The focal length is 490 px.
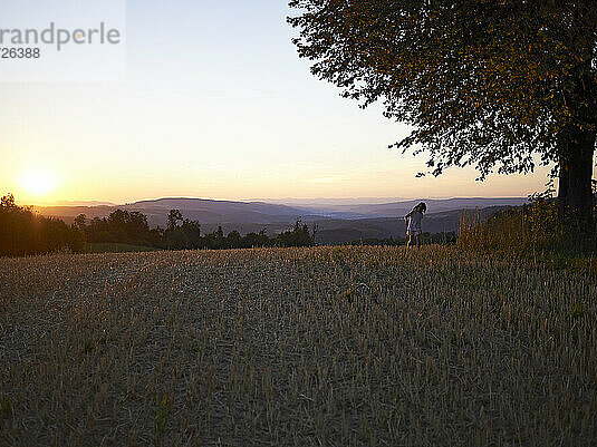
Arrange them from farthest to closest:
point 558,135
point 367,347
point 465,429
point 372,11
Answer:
point 558,135, point 372,11, point 367,347, point 465,429

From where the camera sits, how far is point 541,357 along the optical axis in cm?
627

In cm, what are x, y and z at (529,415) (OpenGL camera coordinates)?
(236, -196, -508)

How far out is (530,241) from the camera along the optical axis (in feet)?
42.5

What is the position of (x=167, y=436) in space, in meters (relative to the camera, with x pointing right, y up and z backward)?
(-1.27, -2.08, -4.80)

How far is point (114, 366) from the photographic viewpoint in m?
6.25

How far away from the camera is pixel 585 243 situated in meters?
13.8

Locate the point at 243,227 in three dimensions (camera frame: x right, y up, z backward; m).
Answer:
(-4.77, -0.39, -43.04)

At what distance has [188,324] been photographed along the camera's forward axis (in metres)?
7.83

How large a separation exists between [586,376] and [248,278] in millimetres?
6527

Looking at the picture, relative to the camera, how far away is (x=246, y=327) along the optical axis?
7670 millimetres

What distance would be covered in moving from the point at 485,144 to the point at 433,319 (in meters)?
10.3

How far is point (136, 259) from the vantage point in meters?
14.1

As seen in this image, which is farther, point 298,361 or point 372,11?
point 372,11

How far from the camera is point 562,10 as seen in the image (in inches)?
382

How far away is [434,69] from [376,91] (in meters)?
3.66

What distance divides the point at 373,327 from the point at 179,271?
570cm

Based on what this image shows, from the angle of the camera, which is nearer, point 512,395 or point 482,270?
point 512,395

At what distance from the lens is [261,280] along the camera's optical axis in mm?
10327

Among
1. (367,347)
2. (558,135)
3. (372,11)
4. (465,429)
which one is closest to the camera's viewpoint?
(465,429)

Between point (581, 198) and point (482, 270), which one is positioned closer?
point (482, 270)

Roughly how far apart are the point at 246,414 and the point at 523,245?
976 centimetres

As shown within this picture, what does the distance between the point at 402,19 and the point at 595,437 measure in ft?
32.4
